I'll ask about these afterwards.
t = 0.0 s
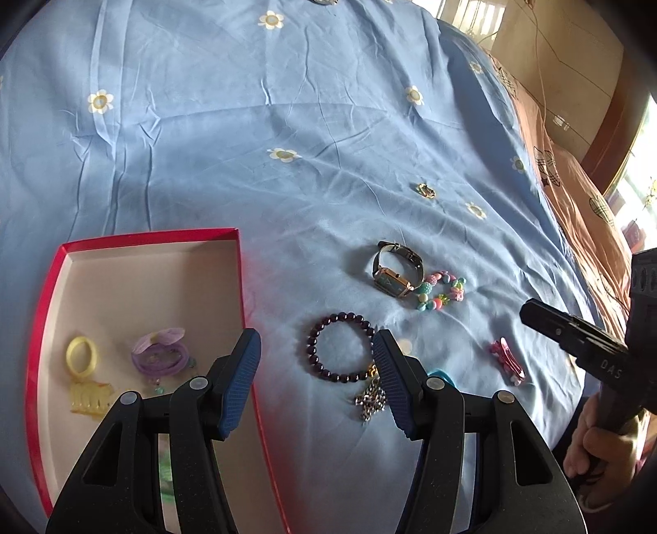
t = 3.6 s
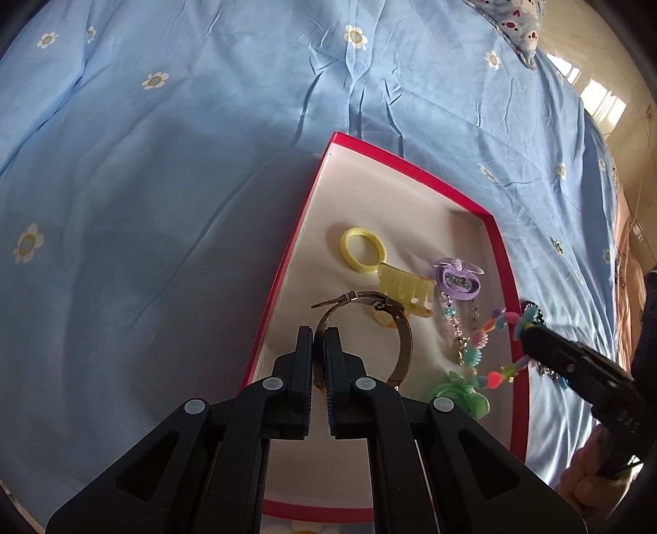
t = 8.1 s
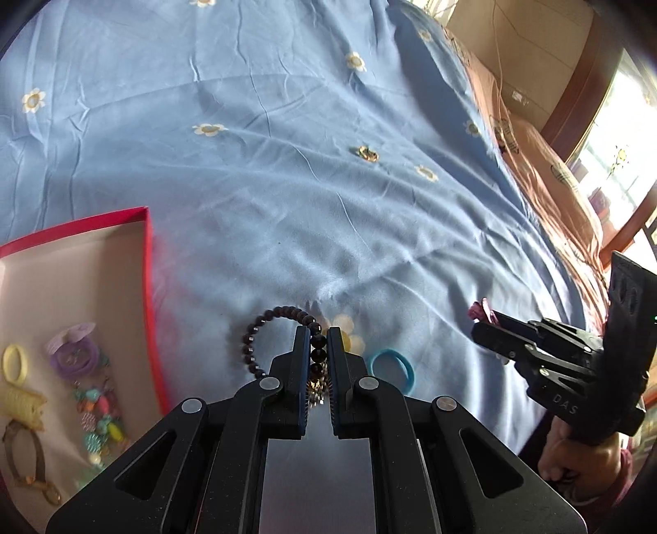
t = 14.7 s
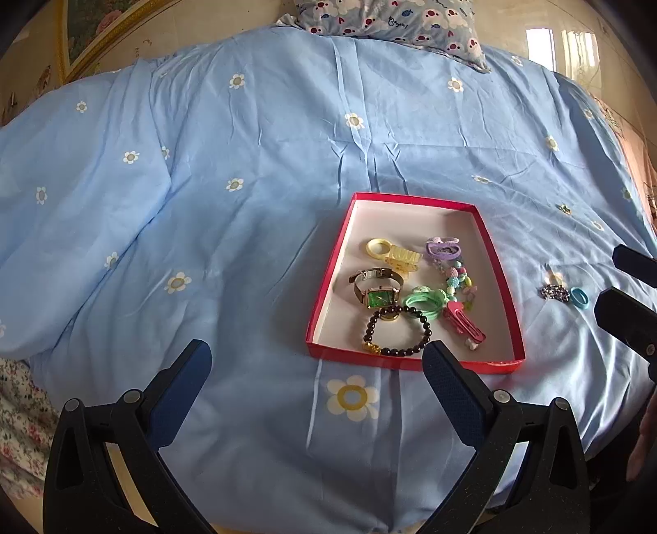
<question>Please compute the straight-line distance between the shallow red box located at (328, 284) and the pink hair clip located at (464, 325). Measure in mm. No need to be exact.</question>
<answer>155 mm</answer>
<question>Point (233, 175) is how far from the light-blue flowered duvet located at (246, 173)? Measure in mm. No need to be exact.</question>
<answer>38 mm</answer>
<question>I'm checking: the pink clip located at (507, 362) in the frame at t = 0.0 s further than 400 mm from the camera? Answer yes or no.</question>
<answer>No</answer>
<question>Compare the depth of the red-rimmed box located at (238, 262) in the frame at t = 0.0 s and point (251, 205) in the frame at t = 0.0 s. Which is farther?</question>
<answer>Point (251, 205) in the frame at t = 0.0 s</answer>
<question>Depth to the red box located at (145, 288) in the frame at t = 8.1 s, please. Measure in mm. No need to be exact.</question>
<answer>136 mm</answer>
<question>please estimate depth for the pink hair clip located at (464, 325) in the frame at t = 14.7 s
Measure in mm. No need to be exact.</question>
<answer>222 mm</answer>
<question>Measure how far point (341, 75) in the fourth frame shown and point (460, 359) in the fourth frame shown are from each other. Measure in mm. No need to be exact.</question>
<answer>633 mm</answer>
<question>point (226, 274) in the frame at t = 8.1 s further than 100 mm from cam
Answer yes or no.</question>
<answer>Yes</answer>
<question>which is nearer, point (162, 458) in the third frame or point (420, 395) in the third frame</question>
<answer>Point (162, 458) in the third frame</answer>
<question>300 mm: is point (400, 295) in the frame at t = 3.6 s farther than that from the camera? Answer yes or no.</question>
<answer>No</answer>
